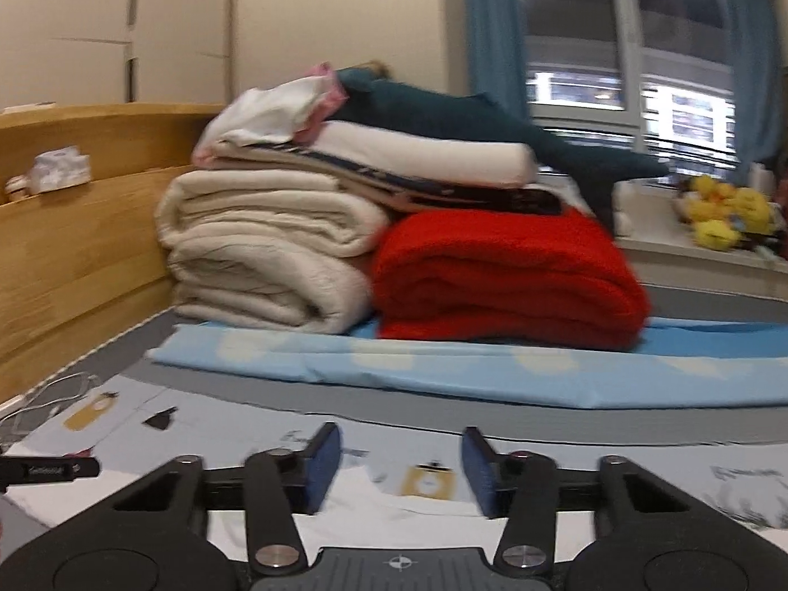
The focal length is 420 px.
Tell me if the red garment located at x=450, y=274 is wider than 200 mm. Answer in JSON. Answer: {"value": true}
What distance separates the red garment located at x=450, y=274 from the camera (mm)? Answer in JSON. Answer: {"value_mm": 767}
